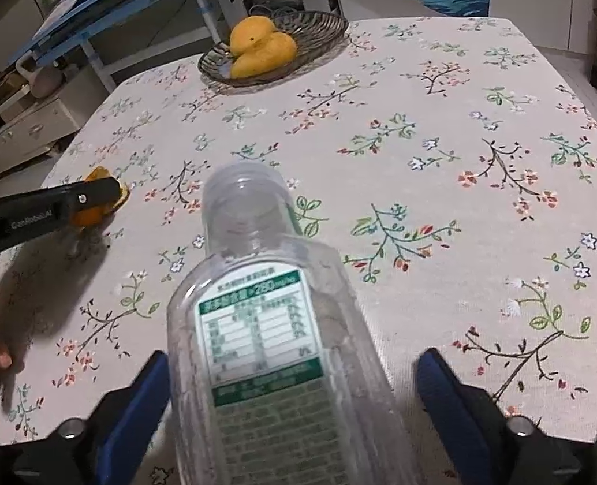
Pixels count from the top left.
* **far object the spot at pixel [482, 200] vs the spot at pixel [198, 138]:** the spot at pixel [198, 138]
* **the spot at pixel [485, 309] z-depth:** 12.4cm
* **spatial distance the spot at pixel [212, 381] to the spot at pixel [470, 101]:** 22.5cm
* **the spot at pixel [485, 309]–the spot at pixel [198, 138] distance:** 23.0cm
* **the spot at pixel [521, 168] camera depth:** 16.1cm
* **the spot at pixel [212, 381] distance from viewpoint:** 7.7cm
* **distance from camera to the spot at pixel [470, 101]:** 20.4cm
